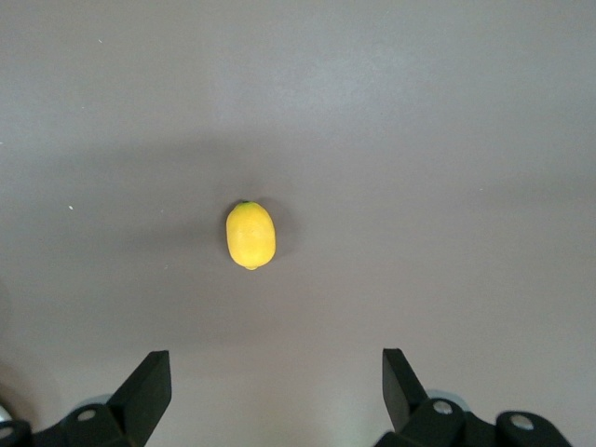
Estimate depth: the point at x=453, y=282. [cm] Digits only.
55.5
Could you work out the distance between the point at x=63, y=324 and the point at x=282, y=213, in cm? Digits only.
36.6
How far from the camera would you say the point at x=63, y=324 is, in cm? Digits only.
53.0
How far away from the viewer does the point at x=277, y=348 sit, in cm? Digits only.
56.8
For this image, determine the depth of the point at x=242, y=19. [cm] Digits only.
43.0
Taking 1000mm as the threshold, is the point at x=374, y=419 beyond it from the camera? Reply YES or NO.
NO.
